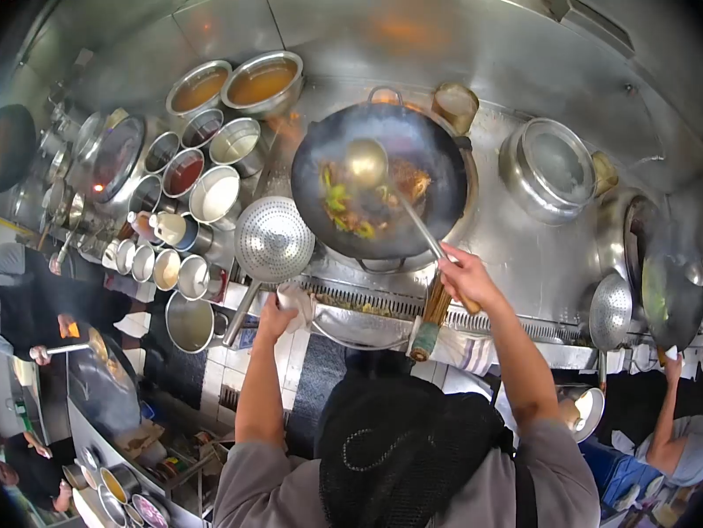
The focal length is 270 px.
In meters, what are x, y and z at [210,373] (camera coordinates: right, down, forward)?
(-0.915, 0.708, 1.481)

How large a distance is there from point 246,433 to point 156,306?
5.929 feet

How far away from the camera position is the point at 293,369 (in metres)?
1.449

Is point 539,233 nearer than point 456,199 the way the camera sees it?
No

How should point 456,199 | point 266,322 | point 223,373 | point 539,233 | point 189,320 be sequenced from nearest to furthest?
point 266,322
point 456,199
point 539,233
point 189,320
point 223,373

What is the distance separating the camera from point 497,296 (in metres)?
0.425

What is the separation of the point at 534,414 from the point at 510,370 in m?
0.091

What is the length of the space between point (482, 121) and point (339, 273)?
31.06 inches

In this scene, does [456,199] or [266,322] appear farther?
[456,199]

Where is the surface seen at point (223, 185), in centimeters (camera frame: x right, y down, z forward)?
(-40.9, -25.0, 77.3)

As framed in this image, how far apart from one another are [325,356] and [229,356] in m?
0.646

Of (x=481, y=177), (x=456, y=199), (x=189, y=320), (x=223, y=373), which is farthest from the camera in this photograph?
(x=223, y=373)

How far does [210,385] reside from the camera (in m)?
1.454

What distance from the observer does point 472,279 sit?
45.5 centimetres

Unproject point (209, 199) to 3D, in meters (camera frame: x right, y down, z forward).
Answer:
(-0.443, -0.198, 0.744)

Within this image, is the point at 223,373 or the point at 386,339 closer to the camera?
the point at 386,339

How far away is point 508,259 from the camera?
76.7 cm

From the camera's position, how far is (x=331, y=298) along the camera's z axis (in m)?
0.772

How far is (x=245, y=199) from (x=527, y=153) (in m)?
0.861

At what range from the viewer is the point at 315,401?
139.1 centimetres

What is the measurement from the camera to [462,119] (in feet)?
2.440

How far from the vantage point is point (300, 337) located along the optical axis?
1.459 meters

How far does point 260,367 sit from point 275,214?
45.3 cm
